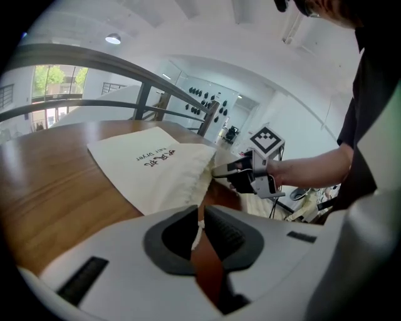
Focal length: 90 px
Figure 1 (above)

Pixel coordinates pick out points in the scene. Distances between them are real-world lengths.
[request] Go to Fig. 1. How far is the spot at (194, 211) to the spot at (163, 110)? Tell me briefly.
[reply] Estimated: 86 cm.
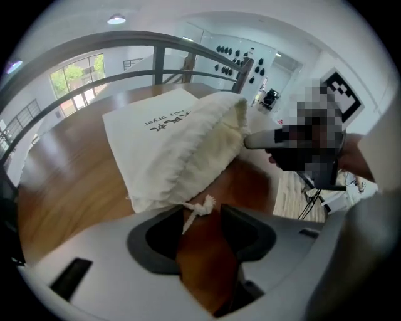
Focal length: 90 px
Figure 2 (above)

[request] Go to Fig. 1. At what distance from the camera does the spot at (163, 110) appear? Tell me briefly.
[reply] Around 73 cm.
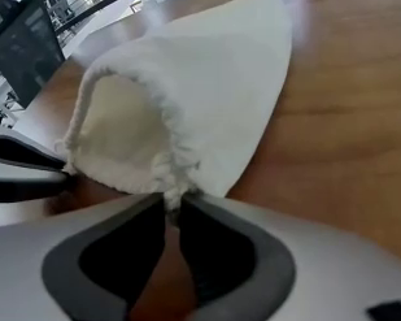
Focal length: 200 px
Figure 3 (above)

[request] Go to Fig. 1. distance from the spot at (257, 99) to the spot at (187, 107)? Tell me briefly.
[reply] My estimate is 278 cm.
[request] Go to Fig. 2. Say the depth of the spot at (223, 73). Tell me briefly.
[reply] Maybe 273 cm.
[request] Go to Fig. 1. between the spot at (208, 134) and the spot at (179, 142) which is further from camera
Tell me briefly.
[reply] The spot at (208, 134) is the farther one.
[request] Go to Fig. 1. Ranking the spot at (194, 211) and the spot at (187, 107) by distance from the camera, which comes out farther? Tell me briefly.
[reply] The spot at (187, 107), by depth.
